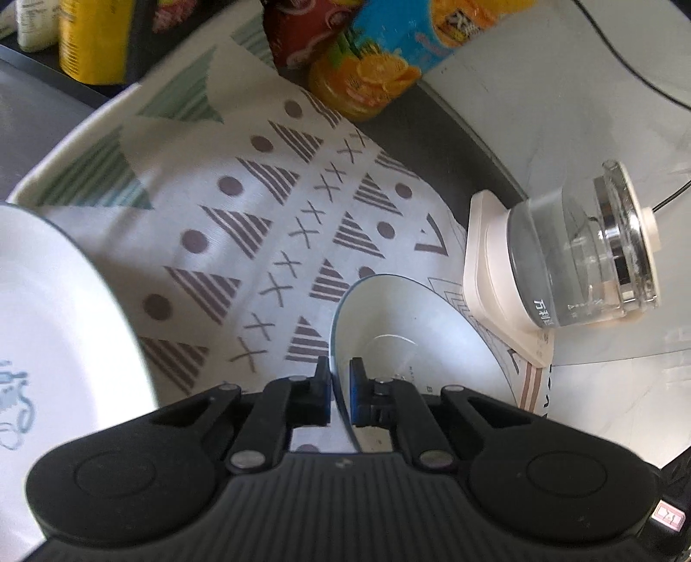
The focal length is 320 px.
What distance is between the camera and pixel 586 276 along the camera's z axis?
221mm

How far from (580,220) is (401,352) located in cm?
19.7

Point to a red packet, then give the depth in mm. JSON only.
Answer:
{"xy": [302, 30], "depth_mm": 199}

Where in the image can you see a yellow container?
(93, 39)

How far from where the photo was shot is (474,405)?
0.287 feet

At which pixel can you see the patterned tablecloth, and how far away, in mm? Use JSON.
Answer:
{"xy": [242, 207], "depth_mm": 197}

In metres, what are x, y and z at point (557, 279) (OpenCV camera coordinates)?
(0.191, -0.008, 0.242)

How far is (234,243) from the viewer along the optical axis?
0.19 m

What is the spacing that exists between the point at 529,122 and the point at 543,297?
19.0cm

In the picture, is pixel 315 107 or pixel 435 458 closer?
pixel 435 458

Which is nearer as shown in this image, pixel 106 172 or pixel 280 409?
pixel 280 409

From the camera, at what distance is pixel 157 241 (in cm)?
16.5

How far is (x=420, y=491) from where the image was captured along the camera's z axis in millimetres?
50

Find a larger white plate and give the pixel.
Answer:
(52, 328)

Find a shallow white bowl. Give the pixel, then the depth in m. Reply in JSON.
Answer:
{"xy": [414, 341], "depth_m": 0.211}

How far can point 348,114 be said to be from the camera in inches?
9.98

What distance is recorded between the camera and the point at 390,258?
258 mm

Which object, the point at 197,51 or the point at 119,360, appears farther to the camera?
the point at 197,51

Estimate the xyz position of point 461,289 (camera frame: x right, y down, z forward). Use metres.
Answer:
(0.115, 0.000, 0.301)

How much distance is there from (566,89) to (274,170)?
0.29m

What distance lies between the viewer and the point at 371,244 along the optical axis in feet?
0.82

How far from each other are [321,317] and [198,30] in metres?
0.21
